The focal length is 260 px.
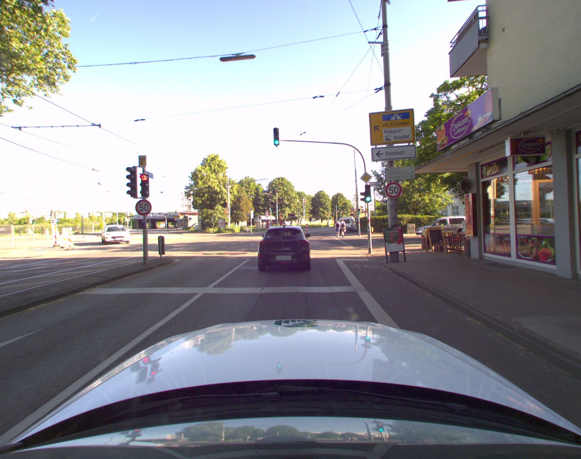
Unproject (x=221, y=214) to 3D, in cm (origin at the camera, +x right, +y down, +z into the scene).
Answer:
(-1408, -306, 5350)

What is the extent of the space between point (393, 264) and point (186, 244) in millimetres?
16310

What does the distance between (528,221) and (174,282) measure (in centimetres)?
952

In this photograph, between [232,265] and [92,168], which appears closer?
[232,265]

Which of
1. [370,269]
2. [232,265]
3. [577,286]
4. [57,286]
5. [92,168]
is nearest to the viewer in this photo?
[577,286]

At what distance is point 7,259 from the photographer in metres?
13.9

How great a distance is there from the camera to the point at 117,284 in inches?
268

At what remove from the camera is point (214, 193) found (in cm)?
5022

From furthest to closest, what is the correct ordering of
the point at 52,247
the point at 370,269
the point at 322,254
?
1. the point at 52,247
2. the point at 322,254
3. the point at 370,269

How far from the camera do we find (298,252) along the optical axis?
7.86 m

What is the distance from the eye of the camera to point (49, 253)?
54.2 ft

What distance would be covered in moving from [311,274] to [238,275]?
83.9 inches

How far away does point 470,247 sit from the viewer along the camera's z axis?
9.18 m

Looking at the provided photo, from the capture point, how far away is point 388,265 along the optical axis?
8893mm

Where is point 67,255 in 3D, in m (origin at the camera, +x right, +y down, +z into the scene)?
(-12.25, 1.39, 14.51)

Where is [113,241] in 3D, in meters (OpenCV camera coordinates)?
(-15.08, 0.99, 22.44)

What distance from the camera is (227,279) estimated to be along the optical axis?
7.22 metres

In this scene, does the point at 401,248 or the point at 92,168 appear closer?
the point at 401,248

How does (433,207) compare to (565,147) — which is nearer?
(565,147)

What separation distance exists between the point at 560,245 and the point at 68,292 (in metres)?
10.7

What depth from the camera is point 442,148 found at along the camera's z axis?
25.7ft

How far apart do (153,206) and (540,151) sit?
11.6 meters

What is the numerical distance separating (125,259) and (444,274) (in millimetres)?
12391
